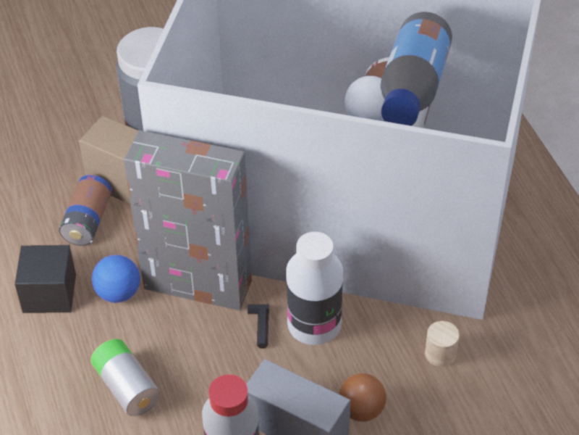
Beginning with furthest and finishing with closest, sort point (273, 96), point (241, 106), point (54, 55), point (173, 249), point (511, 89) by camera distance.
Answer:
point (54, 55) > point (273, 96) > point (511, 89) > point (173, 249) > point (241, 106)

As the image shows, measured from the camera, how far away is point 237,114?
3.465ft

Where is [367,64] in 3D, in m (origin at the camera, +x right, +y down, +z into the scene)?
(0.073, -0.145, 1.247)

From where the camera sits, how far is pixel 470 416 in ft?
3.639

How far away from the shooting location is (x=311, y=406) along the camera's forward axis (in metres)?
1.056

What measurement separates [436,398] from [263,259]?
0.655ft

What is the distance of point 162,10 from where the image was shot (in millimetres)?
1454

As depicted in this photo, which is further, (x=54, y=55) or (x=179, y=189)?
(x=54, y=55)

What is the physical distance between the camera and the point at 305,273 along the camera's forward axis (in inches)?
43.22

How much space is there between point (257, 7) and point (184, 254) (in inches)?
9.84

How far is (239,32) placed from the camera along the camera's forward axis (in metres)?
1.259

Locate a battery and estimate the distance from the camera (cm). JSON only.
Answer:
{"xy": [125, 377], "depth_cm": 110.0}

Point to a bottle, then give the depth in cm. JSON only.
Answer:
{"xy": [314, 290], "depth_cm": 110.1}

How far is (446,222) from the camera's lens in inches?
42.92

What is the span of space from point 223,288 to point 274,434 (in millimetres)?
145

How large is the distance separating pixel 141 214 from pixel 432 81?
268 millimetres

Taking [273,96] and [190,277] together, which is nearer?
[190,277]

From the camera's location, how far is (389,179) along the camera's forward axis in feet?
3.505

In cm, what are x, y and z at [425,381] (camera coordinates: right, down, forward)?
(11.6, 14.1, 113.2)
